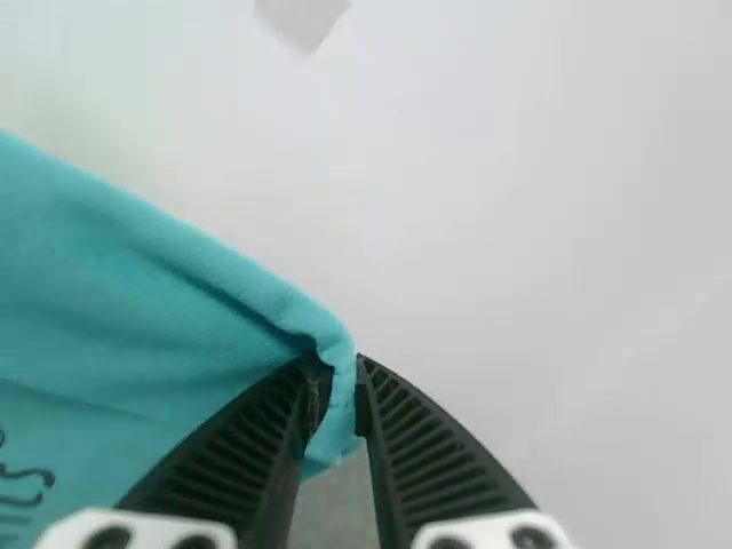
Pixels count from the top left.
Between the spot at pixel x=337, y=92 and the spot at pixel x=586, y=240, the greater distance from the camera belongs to the spot at pixel x=586, y=240.
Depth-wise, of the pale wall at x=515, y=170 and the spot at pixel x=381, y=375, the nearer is the spot at pixel x=381, y=375.
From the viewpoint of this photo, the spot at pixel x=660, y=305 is 60.9 cm away.
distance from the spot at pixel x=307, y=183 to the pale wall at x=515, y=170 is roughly 20.4 cm
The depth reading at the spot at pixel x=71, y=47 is 38.1 cm.
